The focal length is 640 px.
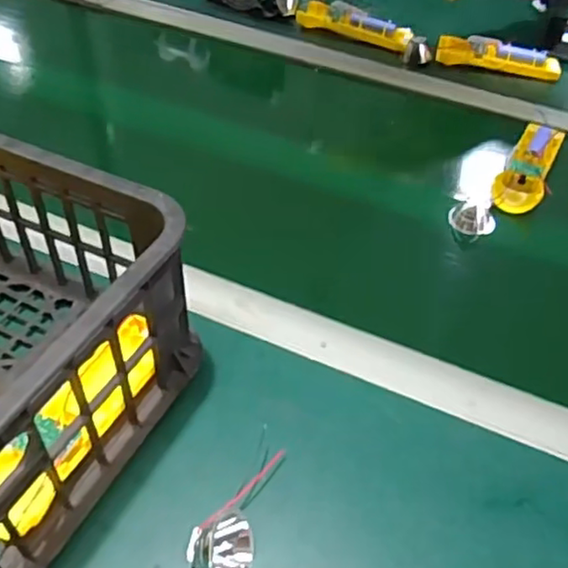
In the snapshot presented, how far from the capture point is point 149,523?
0.417 metres

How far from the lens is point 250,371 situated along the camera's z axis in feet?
1.609

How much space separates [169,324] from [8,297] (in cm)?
16.5

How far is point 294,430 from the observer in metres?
0.454

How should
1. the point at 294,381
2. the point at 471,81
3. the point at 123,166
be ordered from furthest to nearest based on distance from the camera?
the point at 123,166 > the point at 471,81 > the point at 294,381

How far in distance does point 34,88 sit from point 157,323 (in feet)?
3.329

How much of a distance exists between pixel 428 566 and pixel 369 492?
56 mm

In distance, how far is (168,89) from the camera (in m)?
1.092

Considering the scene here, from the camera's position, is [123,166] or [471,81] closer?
[471,81]

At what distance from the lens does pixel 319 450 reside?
442mm

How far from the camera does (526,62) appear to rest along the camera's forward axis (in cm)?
81.3

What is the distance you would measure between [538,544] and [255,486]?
18.3 cm

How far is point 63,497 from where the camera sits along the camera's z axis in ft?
1.336

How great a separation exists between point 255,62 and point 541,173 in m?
0.552

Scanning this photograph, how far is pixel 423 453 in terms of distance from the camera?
441 mm

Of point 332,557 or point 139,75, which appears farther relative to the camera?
point 139,75

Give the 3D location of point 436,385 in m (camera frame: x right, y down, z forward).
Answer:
(0.116, 0.077, 0.485)

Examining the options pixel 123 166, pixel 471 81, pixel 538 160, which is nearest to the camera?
pixel 538 160

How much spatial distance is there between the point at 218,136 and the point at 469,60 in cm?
43.9

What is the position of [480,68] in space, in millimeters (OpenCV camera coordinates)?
(261, -287, 826)

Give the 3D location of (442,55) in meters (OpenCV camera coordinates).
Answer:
(0.213, -0.308, 0.838)

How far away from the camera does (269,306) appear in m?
0.545

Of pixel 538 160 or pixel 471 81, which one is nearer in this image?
pixel 538 160
